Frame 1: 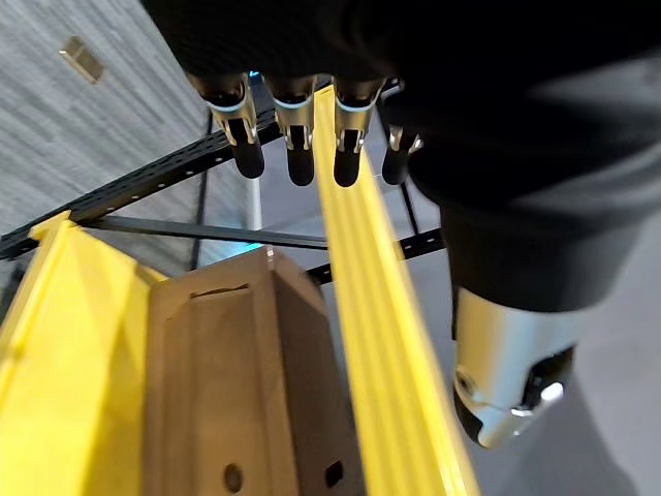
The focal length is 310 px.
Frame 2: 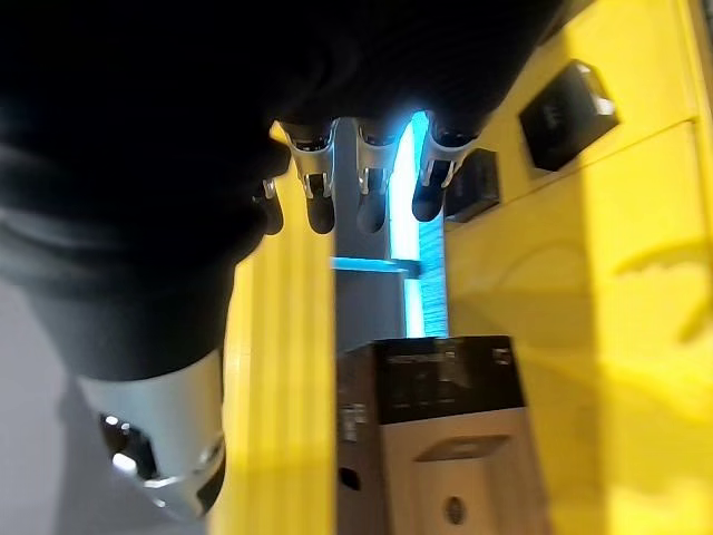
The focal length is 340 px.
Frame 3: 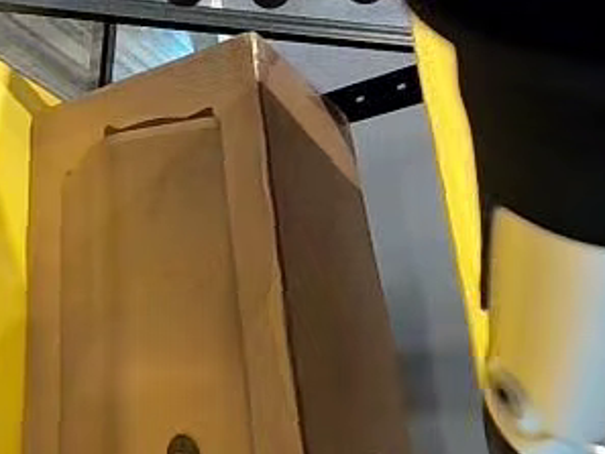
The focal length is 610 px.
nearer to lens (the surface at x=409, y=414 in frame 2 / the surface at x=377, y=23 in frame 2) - the surface at x=377, y=23 in frame 2
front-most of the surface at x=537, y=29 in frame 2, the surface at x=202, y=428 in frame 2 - the surface at x=537, y=29 in frame 2
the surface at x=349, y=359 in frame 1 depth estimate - 10.1 inches
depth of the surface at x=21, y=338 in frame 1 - 15.3 inches
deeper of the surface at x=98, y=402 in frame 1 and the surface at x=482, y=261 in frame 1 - the surface at x=98, y=402 in frame 1
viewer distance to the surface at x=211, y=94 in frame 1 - 3.9 inches
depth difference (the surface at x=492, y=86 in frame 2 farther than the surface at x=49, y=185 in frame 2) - 1.0 inches
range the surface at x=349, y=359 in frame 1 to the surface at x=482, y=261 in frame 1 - 8.1 inches
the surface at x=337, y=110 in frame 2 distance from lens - 3.0 inches
